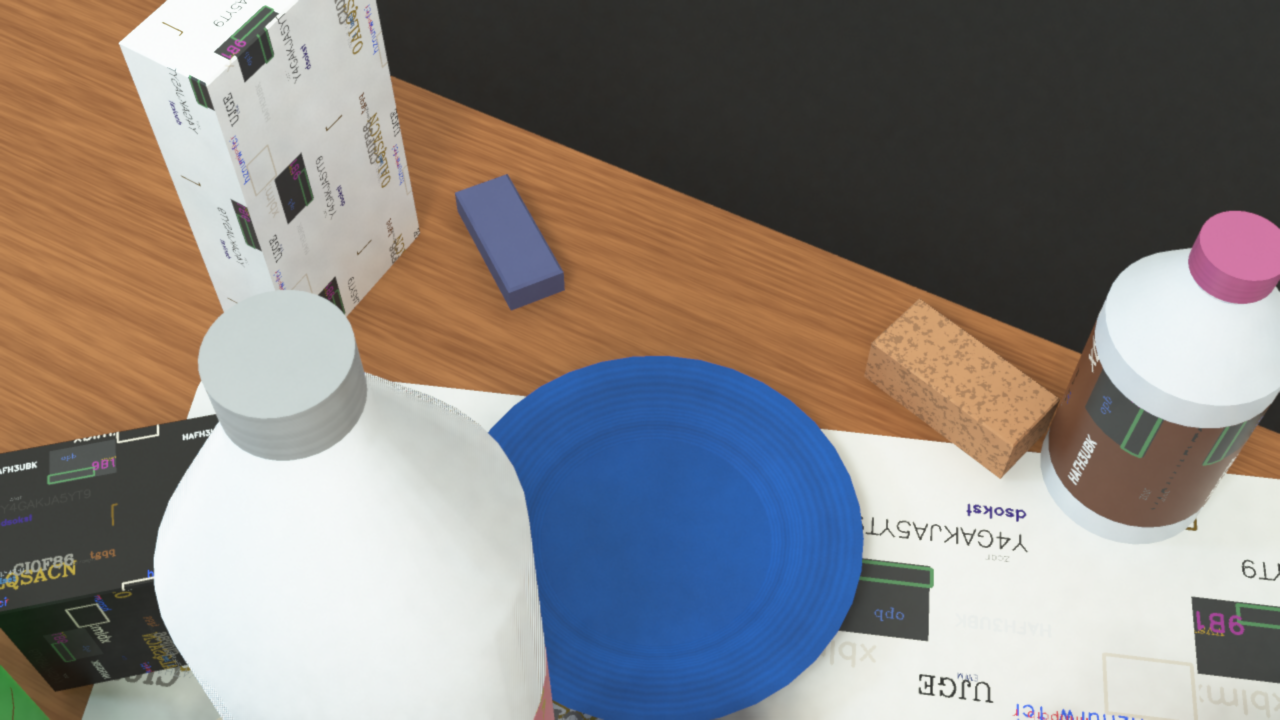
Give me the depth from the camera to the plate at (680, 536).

610 millimetres

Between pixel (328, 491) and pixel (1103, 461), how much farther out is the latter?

275 millimetres

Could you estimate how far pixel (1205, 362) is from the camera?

520 millimetres

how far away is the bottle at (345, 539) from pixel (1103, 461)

360 millimetres

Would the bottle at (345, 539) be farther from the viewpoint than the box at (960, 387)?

no

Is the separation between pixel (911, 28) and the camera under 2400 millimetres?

yes

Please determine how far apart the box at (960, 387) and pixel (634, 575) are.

156 millimetres

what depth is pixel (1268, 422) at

1091 millimetres

